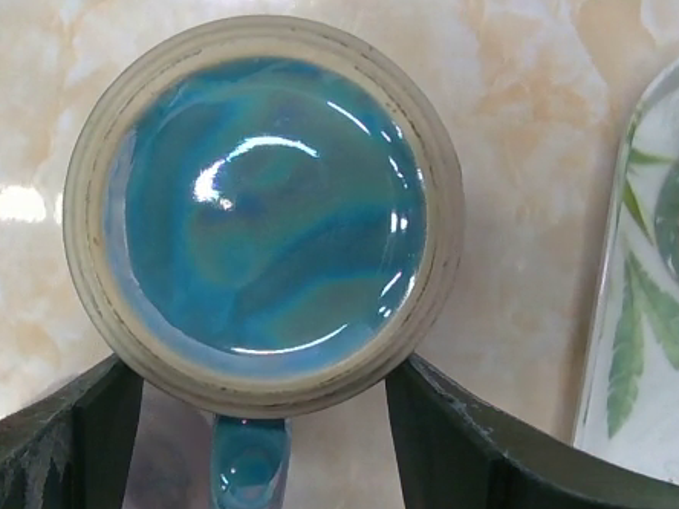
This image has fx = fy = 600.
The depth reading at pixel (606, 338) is 10 in.
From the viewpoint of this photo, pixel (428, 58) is 9 in away.
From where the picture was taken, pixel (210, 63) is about 5 in away.
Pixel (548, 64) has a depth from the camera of 10 in.
